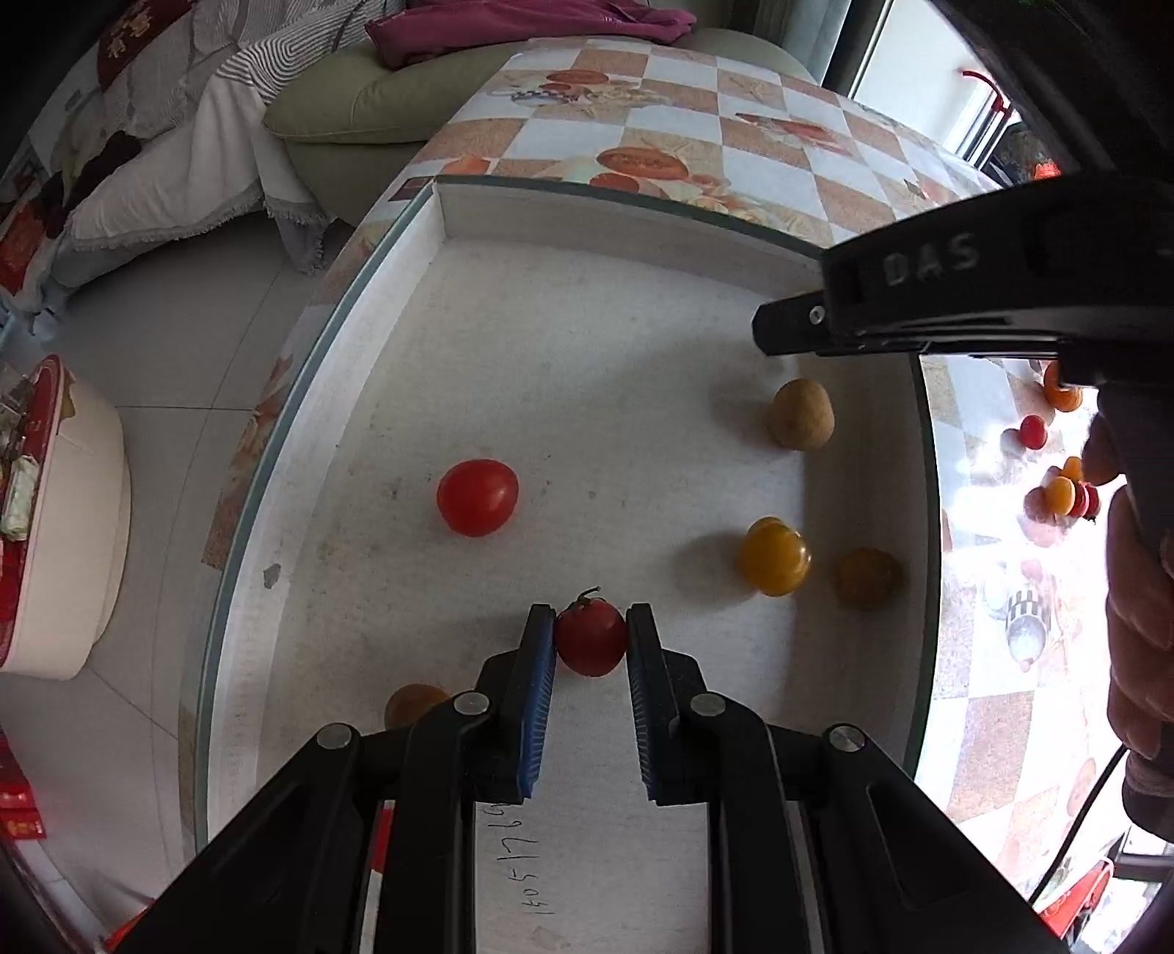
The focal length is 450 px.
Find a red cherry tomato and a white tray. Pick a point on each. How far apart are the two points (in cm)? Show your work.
Red cherry tomato: at (478, 492), depth ≈ 12.1 cm
White tray: at (564, 332), depth ≈ 16.2 cm
Difference across the image ≈ 6.4 cm
Depth difference = 16.2 − 12.1 = 4.1 cm
Distance = √(difference across the image² + depth difference²) = √(6.4² + 4.1²) = 7.6 cm
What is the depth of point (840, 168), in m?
0.232
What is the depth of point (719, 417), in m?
0.154
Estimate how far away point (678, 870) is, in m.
0.106
